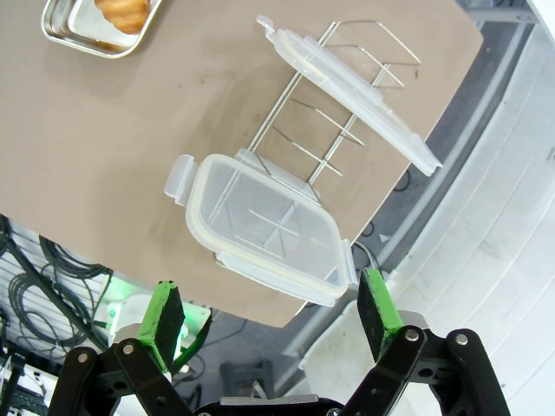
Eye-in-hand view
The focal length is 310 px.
I'd like the distance from the camera to the spot at pixel (257,341). Report lengths in cm. Answer: ~170.7 centimetres.
Quick one: how much further out is the spot at pixel (58,308) than the spot at pixel (112,14) in cm? Answer: ~30.7 centimetres.
Tell me which of the spot at pixel (149,51) and the spot at pixel (486,181) is more distant from the lens. Answer: The spot at pixel (486,181).
What's the camera depth reading for the spot at pixel (291,99) in cm? Answer: ~36.5 centimetres.
